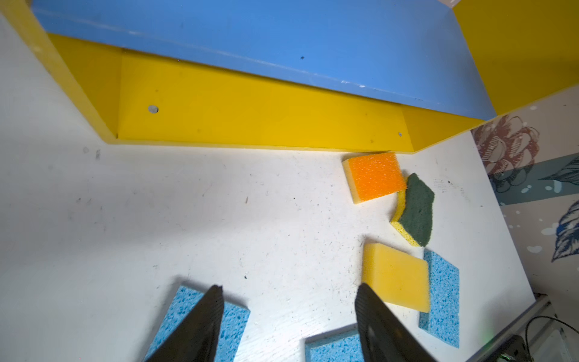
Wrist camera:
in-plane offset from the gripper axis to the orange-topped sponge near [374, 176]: 146 millimetres to the right and 66 millimetres down.
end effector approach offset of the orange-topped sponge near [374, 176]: 243 millimetres.
